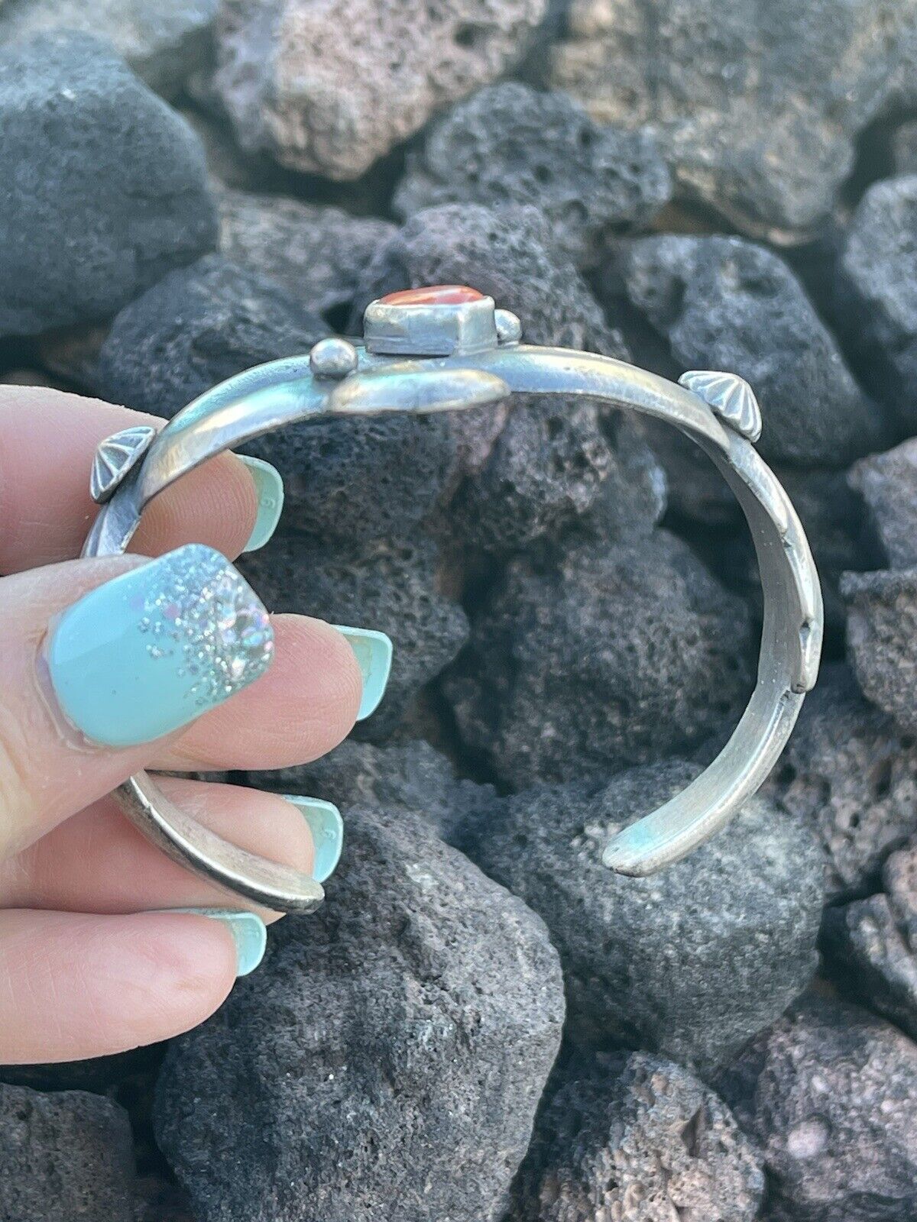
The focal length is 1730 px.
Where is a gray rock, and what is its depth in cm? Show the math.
Pixel: (666, 920)
Edge pixels: (481, 822), (806, 984)
Size in pixels = √((806 - 481)² + (984 - 822)²) = 363 px
Actual size ≈ 3.6 cm
Distance = focal length · actual size / size in pixels = 1730 · 3.6 / 363 = 17.2 cm
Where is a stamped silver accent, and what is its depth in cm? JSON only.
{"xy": [727, 399], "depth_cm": 15.8}
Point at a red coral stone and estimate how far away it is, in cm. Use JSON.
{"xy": [433, 296], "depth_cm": 14.6}
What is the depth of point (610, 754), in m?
0.186
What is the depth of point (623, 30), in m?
0.215
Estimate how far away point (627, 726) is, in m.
0.185
